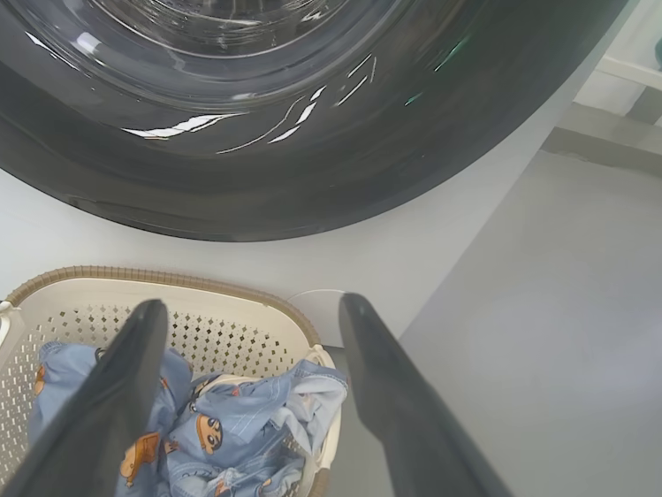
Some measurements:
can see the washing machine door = YES.
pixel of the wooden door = Not in view.
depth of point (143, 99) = 11.5 inches.
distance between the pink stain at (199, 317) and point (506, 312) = No pink stain in this image.
